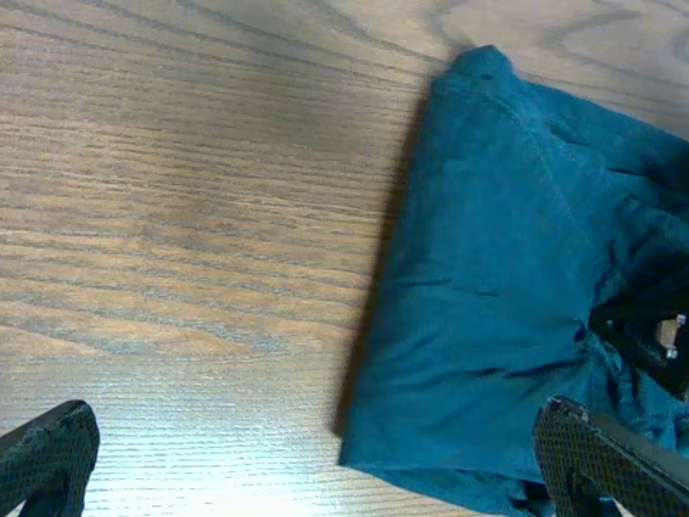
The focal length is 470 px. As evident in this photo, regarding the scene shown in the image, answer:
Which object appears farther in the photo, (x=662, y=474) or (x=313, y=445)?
(x=313, y=445)

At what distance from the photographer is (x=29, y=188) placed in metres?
0.264

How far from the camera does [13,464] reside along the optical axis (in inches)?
2.65

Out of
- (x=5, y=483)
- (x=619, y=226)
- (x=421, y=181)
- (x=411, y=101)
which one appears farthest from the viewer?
(x=619, y=226)

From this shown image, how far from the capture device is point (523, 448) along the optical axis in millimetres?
319

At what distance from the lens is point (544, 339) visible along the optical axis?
344 millimetres

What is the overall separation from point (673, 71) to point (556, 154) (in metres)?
0.173

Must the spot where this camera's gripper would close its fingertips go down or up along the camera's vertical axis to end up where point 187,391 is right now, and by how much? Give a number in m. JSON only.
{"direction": "down", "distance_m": 0.046}

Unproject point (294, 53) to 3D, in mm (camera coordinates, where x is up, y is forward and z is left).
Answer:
(143, 325, 35)

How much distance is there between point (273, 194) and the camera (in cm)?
30.7

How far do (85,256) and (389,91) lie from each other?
234mm

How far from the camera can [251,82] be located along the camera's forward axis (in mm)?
313

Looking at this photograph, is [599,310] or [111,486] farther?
[599,310]

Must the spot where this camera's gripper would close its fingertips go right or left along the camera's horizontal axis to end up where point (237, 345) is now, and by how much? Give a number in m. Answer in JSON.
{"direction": "left", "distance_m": 0.060}

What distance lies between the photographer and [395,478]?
0.296 meters

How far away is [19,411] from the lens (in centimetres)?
24.8

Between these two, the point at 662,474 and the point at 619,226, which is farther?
the point at 619,226

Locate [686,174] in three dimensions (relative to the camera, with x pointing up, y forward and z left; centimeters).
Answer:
(6.8, 39.2, -27.7)

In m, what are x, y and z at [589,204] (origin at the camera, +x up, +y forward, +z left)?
(0.042, 0.369, -0.188)

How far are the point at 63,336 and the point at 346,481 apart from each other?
0.193 meters

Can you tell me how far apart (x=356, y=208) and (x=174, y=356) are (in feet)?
0.500

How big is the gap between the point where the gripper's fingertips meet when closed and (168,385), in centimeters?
20.7

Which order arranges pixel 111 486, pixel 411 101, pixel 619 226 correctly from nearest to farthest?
1. pixel 111 486
2. pixel 411 101
3. pixel 619 226

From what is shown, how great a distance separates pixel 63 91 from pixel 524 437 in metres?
0.374

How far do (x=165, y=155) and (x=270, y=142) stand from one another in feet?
0.224

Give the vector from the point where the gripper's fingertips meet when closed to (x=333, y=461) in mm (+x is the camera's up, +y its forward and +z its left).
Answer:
(-95, 200, 1)

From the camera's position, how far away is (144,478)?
262mm
